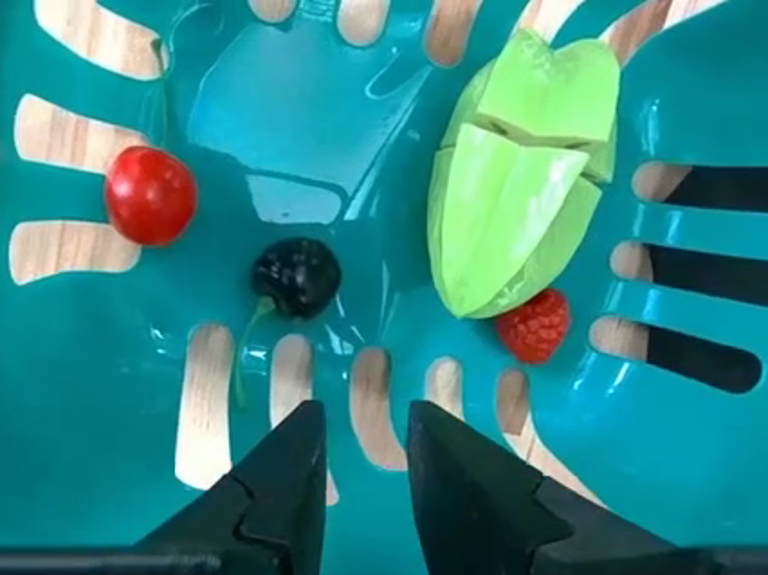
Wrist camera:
Question: What gripper opening do I need for the dark berry at <296, 276>?
Answer: 2.5 cm

Question: the depth at the red tomato?
Answer: 15.0 cm

Question: depth of the red berry at <532, 325>
Answer: 18.1 cm

